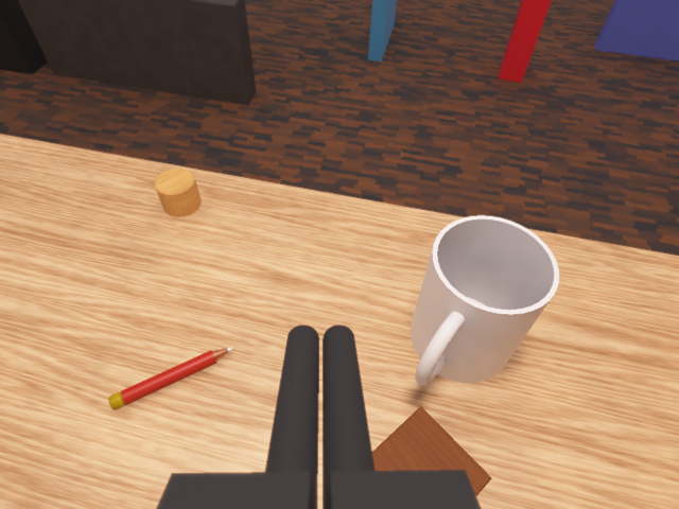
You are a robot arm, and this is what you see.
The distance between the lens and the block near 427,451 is 10.5 inches.
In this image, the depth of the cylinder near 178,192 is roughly 16.9 inches.
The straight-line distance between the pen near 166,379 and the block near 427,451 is 7.6 inches.
